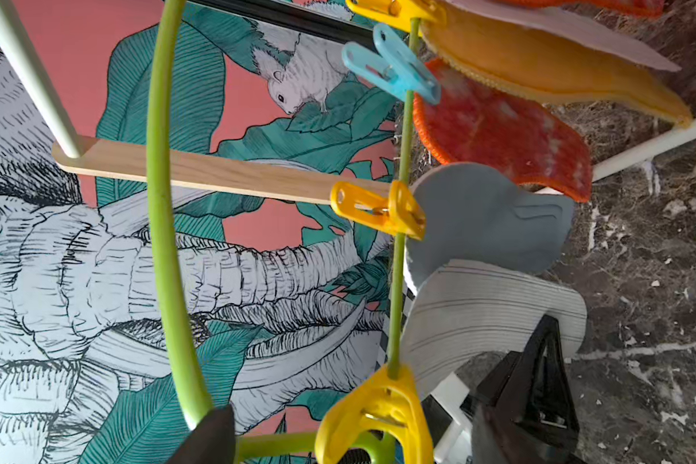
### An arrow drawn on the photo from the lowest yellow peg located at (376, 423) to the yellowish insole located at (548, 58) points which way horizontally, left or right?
right

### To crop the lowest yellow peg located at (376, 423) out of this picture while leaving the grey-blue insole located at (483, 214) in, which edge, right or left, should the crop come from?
left

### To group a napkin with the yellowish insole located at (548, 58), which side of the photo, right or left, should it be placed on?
right

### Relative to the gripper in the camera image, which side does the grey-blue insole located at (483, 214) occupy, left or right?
right

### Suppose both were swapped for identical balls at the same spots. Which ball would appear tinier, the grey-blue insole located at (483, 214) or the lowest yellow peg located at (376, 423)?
the grey-blue insole

